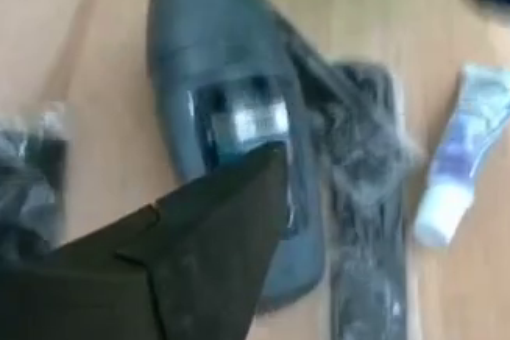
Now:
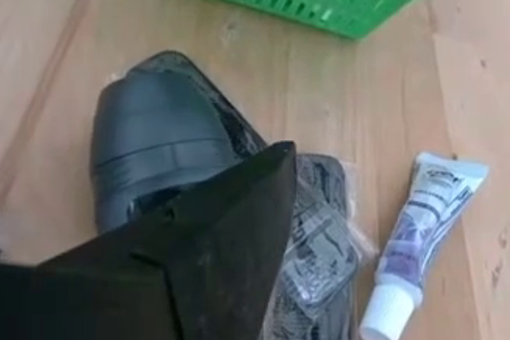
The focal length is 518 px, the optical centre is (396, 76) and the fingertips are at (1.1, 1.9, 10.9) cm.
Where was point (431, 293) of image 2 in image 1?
[481, 196]
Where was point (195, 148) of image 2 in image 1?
[250, 44]
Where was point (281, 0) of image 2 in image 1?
out of view
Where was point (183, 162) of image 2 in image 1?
[239, 57]
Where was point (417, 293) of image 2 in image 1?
[468, 197]
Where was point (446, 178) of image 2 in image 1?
[494, 88]
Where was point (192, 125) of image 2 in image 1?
[245, 22]
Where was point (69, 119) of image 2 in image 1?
[117, 21]
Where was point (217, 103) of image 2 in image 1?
[265, 7]
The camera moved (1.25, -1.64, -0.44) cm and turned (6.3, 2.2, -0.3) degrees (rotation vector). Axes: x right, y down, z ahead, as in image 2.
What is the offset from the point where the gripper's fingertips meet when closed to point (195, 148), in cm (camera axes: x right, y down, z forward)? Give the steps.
Same point in image 1: (250, 44)
Lens distortion: small
With the camera's turn undone = (250, 44) rotated by (-6.3, -2.2, 0.3) degrees = (228, 100)
Disparity in y = 100 − 148 = -48 px
Pixels from centre = 100 − 76 = 24 px
Depth = (focal length × move down − pixels from centre × move ahead) / disparity = (518 × (-1.64) − 24 × (-0.44)) / (-48) = (-849.52 − (-10.56)) / (-48) = -838.96 / (-48) = 17.5 cm
Right of the camera = (x − centre x) × depth / focal length = (195 − 396) × 17.5 / 518 = -6.8 cm
Down from the camera = (y − centre y) × depth / focal length = (148 − 76) × 17.5 / 518 = 2.4 cm
Offset = (right, down, depth) − fingertips = (-6.8, 2.4, 17.5) − (1.1, 1.9, 10.9) = (-7.9, 0.5, 6.6) cm
Would closing now pinch that exact spot? no
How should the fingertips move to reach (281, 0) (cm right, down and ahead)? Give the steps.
Same point in image 1: out of view, so can't triangulate
Depth ≈ 25.9 cm
Right of the camera = (x − centre x) × depth / focal length = (281 − 396) × 25.9 / 518 = -5.8 cm
Down from the camera = (y − centre y) × depth / focal length = (0 − 76) × 25.9 / 518 = -3.8 cm
Offset = (right, down, depth) − fingertips = (-5.8, -3.8, 25.9) − (1.1, 1.9, 10.9) = (-6.9, -5.7, 15.0) cm
Would closing now pinch that exact spot? no
